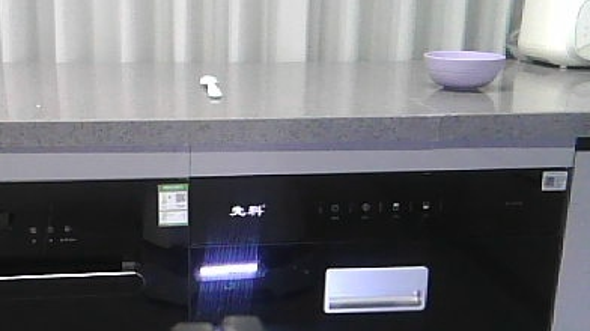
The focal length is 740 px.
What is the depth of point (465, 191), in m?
1.11
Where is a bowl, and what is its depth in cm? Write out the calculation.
Location: (455, 69)
Edge pixels: (428, 70), (501, 70)
Span in pixels = 501 - 428 = 73 px
Real span ~ 11.7 cm
Depth = focal length * real span / span in pixels = 740 * 11.7 / 73 = 118.6 cm
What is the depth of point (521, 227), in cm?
112.8
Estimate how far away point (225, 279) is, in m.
1.15
